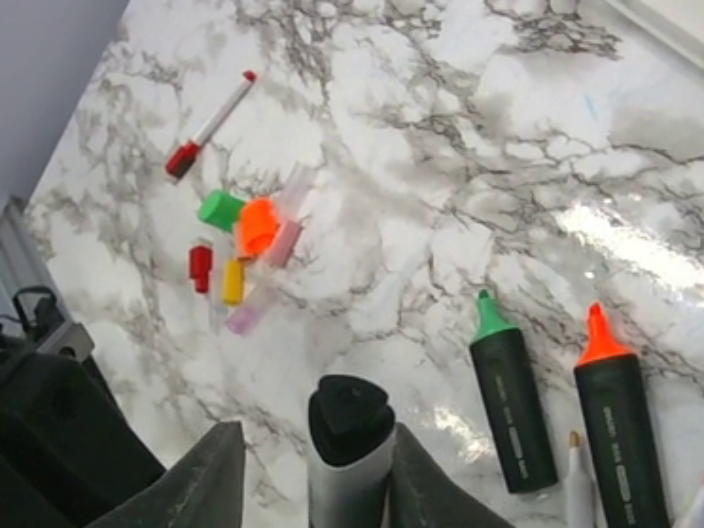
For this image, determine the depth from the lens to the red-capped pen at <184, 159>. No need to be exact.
Looks like 0.60 m.
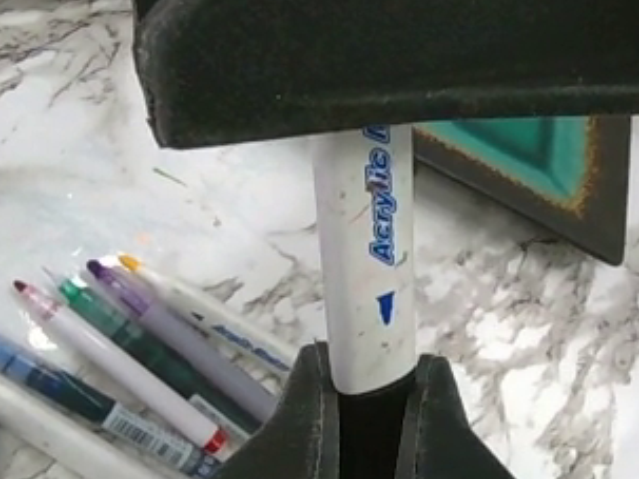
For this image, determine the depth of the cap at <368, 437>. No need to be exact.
Looks like 0.12 m.
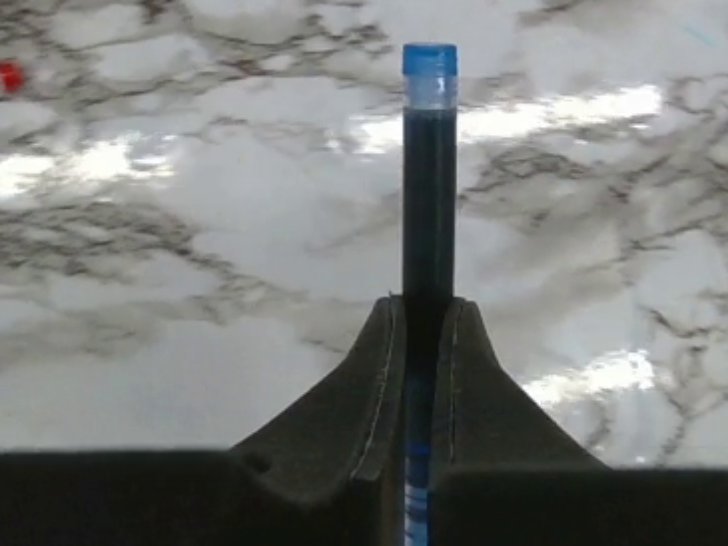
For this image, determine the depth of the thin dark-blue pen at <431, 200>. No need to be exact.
Looks like 0.13 m.
